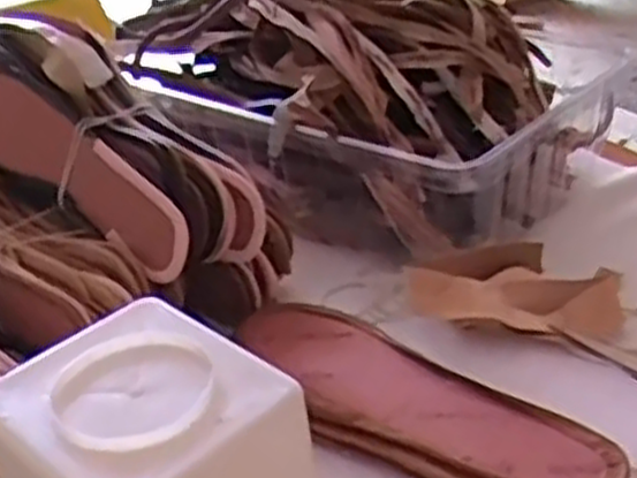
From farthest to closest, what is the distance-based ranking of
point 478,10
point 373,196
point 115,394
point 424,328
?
point 478,10
point 373,196
point 424,328
point 115,394

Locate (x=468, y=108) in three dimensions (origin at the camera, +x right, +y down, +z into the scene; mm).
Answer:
(109, -95, 662)

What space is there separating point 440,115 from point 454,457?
0.898 ft

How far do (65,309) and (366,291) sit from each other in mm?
202

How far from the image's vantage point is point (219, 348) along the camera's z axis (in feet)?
1.287

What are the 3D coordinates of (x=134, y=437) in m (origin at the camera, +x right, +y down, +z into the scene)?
(-0.070, 0.075, 0.349)

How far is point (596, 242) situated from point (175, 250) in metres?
0.323

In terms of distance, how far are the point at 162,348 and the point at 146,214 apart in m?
0.163

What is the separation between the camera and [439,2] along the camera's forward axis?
69.7cm

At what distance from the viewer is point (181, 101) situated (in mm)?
708

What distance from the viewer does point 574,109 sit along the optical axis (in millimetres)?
734

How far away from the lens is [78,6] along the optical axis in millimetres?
1211

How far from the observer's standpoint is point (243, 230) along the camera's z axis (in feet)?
1.799

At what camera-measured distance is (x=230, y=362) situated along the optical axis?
1.258ft

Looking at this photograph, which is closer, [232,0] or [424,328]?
[424,328]

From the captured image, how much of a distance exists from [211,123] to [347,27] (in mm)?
126

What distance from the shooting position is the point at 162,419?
357mm

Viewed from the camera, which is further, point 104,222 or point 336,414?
point 104,222

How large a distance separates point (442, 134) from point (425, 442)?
0.827 feet

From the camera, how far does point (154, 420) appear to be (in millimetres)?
357

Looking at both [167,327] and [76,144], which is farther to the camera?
[76,144]

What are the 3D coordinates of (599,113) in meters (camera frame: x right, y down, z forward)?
(0.221, -0.099, 0.711)

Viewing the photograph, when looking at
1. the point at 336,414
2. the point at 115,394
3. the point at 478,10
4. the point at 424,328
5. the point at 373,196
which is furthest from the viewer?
the point at 478,10
